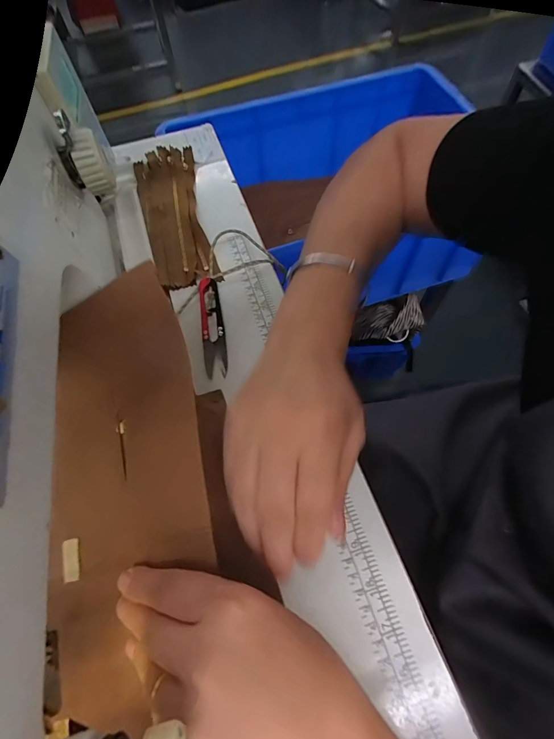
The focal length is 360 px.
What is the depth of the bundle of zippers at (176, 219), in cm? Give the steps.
Edge pixels: (161, 146), (187, 288)
True span ≈ 16.2 cm
Apparent span = √((187 − 161)² + (288 − 146)²) = 144 px
Depth = focal length × true span / apparent span = 360 × 16.2 / 144 = 40.5 cm
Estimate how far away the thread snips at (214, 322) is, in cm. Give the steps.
Edge pixels: (203, 277), (212, 377)
True span ≈ 9.5 cm
Apparent span = √((212 − 203)² + (377 − 277)²) = 100 px
Depth = focal length × true span / apparent span = 360 × 9.5 / 100 = 34.2 cm
